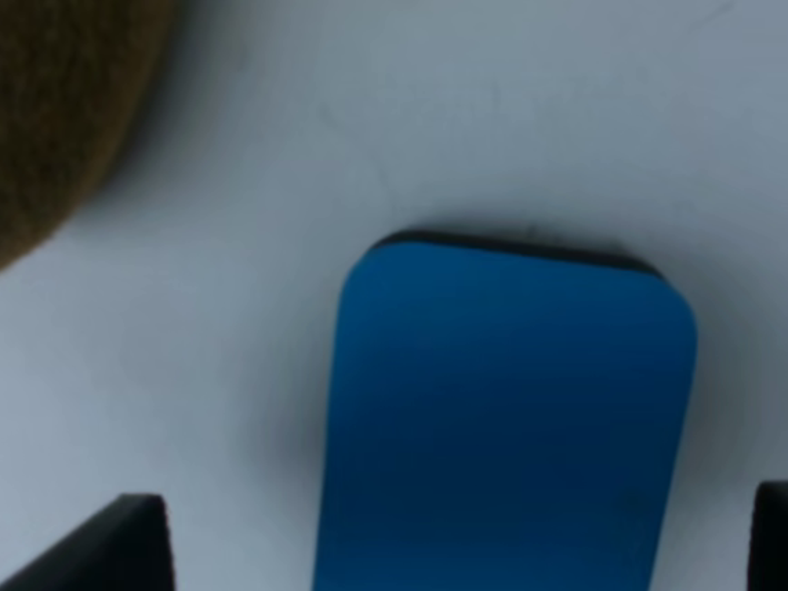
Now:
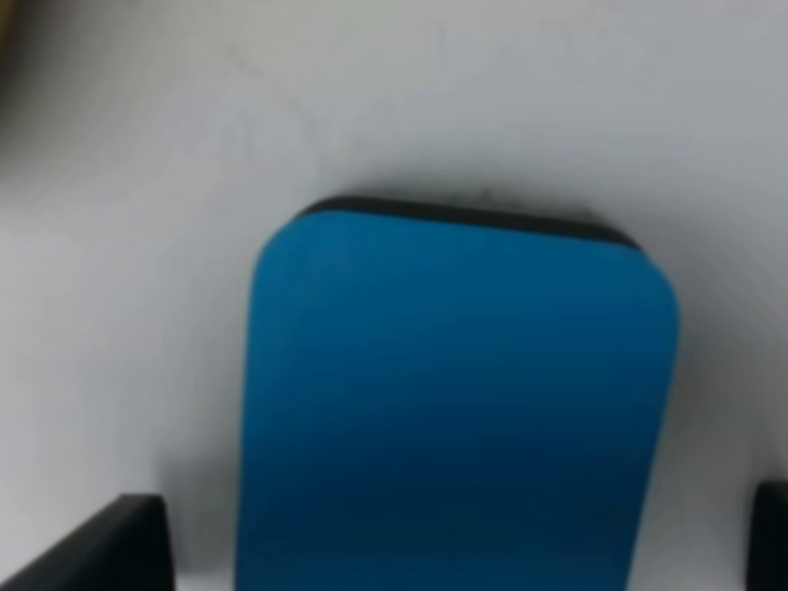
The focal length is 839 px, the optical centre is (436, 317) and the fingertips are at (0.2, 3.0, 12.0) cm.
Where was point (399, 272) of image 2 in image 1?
[460, 294]
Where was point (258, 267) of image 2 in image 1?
[345, 291]
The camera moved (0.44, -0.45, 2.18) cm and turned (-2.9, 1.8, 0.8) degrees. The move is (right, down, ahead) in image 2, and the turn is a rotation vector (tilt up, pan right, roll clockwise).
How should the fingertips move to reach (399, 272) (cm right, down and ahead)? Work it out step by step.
Match in image 1: (460, 294)
Lens distortion: small
Without the rotation = (460, 294) rotated by (2.9, -1.8, -0.8) degrees = (433, 251)
Shift in x = 433 - 399 = 34 px
Pixels from centre = 433 - 436 = -3 px
Depth = (focal length * move right - pixels from centre * move ahead) / shift = (839 * 0.44 - (-3) * 2.18) / 34 = (369.16 - (-6.54)) / 34 = 375.7 / 34 = 11.0 cm
Right of the camera = (x - centre x) * depth / focal length = (399 - 436) * 11.0 / 839 = -0.5 cm
Down from the camera = (y - centre y) * depth / focal length = (272 - 317) * 11.0 / 839 = -0.6 cm
Offset = (right, down, depth) - fingertips = (-0.5, -0.6, 11.0) - (0.2, 3.0, 12.0) = (-0.7, -3.6, -1.0) cm
Would the fingertips close on that exact spot? no
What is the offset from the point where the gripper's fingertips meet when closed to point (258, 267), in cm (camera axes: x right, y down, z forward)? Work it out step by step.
Match in image 1: (345, 291)
Lens distortion: small
Without the rotation = (345, 291) rotated by (2.9, -1.8, -0.8) degrees = (317, 250)
Shift in x = 317 - 258 = 59 px
Pixels from centre = 317 - 436 = -119 px
Depth = (focal length * move right - pixels from centre * move ahead) / shift = (839 * 0.44 - (-119) * 2.18) / 59 = (369.16 - (-259.42)) / 59 = 628.58 / 59 = 10.7 cm
Right of the camera = (x - centre x) * depth / focal length = (258 - 436) * 10.7 / 839 = -2.3 cm
Down from the camera = (y - centre y) * depth / focal length = (267 - 317) * 10.7 / 839 = -0.6 cm
Offset = (right, down, depth) - fingertips = (-2.3, -0.6, 10.7) - (0.2, 3.0, 12.0) = (-2.5, -3.6, -1.3) cm
Would the fingertips close on that exact spot? no
